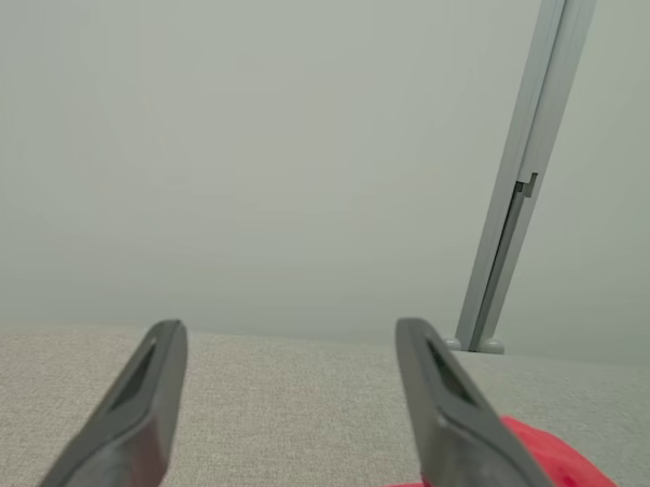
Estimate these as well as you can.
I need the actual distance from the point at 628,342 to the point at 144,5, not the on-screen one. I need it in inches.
34.1 inches
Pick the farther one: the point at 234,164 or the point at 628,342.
the point at 628,342
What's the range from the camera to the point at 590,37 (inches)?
28.3 inches
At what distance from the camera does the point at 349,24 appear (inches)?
26.8 inches
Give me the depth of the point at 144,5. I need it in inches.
25.6 inches
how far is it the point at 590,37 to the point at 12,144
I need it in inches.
30.0 inches
